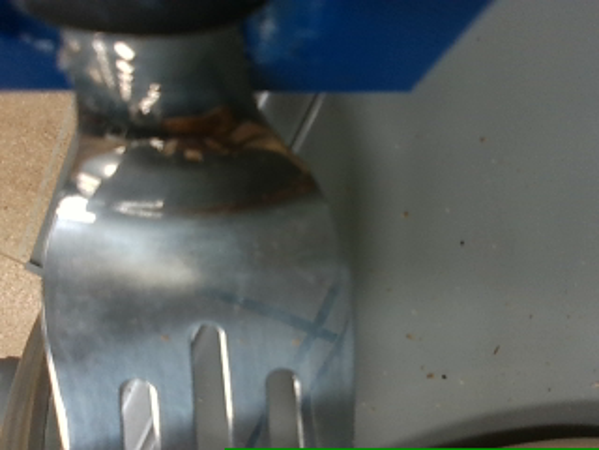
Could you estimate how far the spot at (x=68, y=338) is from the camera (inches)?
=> 3 in.
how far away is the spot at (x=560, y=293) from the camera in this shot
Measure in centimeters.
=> 13 cm.
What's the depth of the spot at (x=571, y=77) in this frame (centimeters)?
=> 11 cm.
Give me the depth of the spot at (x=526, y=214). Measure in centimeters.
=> 12 cm.
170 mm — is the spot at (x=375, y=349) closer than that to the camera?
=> Yes.
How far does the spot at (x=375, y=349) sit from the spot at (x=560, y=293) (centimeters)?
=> 4 cm.
